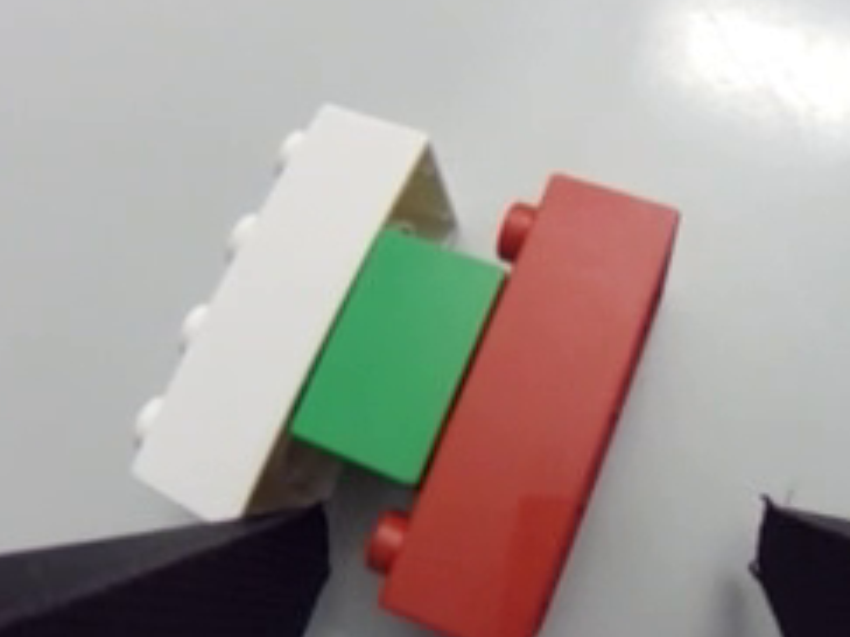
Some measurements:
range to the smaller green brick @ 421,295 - 10.6 centimetres
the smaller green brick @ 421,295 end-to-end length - 3.0 centimetres
